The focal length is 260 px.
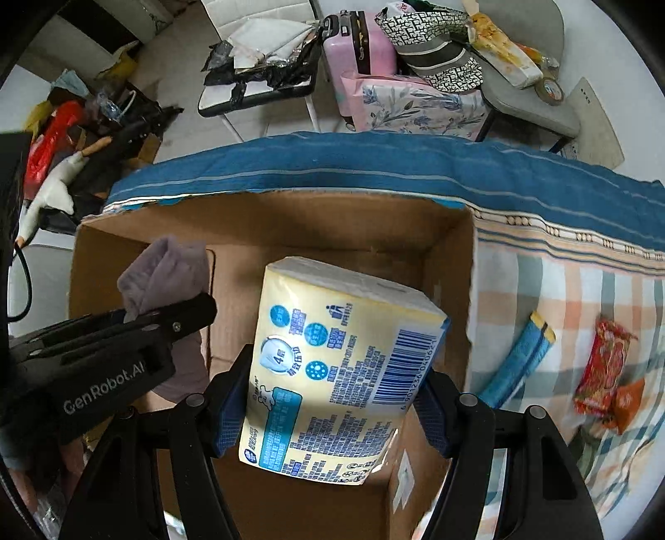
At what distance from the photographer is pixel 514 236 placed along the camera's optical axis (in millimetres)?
196

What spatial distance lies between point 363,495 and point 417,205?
0.862ft

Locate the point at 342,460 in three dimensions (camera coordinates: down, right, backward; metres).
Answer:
(0.078, 0.005, -0.093)

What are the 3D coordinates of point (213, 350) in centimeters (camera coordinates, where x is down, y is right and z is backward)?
(7.1, -12.3, -24.1)

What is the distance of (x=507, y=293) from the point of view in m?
0.19

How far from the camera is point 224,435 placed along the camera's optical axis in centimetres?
6.6

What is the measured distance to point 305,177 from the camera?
0.778ft

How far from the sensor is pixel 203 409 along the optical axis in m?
0.07

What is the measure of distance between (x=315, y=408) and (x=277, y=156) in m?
0.25

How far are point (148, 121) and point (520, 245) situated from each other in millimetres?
1828

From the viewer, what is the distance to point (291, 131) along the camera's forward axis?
1067 mm

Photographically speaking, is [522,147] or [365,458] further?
[522,147]

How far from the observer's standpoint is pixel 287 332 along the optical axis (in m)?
0.08

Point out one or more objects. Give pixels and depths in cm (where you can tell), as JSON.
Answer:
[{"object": "yellow tissue pack", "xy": [345, 366], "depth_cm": 8.3}, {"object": "box", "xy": [341, 233], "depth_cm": 17.7}, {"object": "blue-yellow tube-like packet", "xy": [520, 357], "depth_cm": 18.0}, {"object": "blue-bordered plaid sheet", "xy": [582, 283]}]

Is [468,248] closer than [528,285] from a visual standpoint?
Yes

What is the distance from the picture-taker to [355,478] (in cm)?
9.7

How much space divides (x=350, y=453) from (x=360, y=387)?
0.122 ft

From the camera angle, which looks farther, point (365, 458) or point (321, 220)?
point (321, 220)
